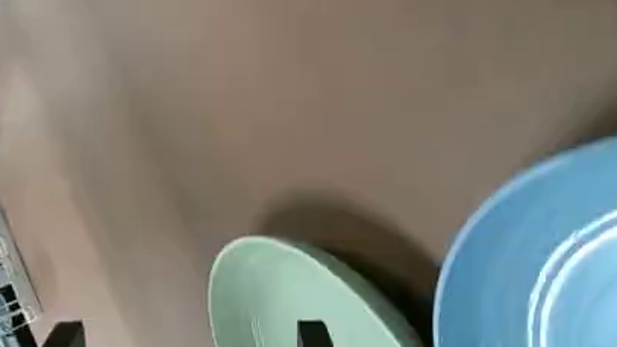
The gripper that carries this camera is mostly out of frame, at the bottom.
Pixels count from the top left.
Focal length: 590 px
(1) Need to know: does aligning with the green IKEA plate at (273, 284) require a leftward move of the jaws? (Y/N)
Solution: N.
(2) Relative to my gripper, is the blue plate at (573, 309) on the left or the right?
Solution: Right, as far as I can tell.
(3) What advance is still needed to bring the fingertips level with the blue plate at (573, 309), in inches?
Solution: Around 1.7 inches to go.
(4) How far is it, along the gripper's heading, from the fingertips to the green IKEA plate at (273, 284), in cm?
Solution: About 18.8 centimeters, forward only.
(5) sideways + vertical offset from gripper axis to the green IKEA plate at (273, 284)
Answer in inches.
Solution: It's 1.4 inches to the right and 2.1 inches down.
